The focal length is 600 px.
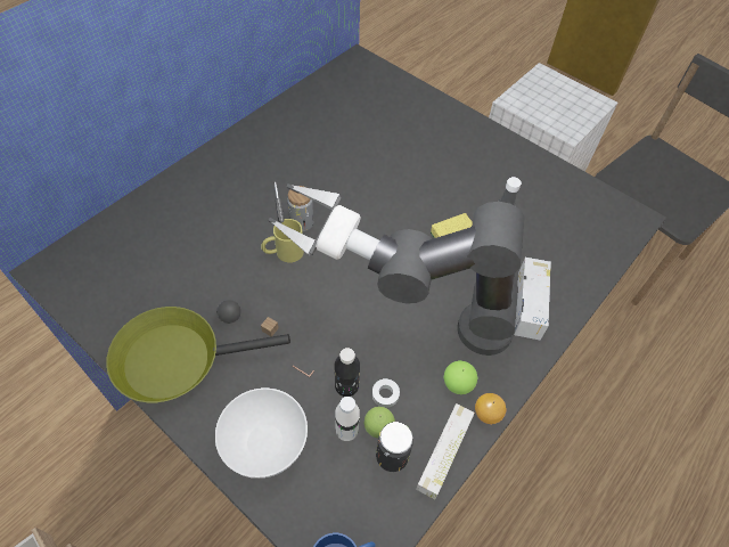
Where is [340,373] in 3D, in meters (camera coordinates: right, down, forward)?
(-0.051, 0.209, 1.250)

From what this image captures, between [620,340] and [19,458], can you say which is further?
[620,340]

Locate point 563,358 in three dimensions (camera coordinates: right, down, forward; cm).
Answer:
(80.8, 34.5, 242.5)

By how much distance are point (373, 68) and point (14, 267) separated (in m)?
1.240

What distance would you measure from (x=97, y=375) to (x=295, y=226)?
1.000 m

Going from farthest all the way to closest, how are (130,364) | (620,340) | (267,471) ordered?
(620,340) → (130,364) → (267,471)

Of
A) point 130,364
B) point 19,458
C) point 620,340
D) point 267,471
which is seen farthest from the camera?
point 620,340

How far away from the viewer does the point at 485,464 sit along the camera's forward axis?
2169 mm

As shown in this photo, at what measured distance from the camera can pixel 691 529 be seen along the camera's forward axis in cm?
206.4

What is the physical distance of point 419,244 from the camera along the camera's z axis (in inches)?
45.84

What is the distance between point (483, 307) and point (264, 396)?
1.676 ft

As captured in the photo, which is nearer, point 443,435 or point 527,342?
point 443,435

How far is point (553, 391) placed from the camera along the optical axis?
2341 mm

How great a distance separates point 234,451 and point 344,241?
497 millimetres

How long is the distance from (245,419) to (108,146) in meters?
0.785

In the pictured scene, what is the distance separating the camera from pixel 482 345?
138.3cm

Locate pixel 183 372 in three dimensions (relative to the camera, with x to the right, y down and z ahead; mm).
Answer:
(-410, 224, 1356)

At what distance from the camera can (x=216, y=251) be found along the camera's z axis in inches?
61.28

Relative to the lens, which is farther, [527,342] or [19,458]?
[19,458]

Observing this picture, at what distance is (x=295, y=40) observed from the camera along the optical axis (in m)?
1.832

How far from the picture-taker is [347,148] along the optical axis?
1788mm

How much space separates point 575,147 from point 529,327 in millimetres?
1034

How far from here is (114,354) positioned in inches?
52.90
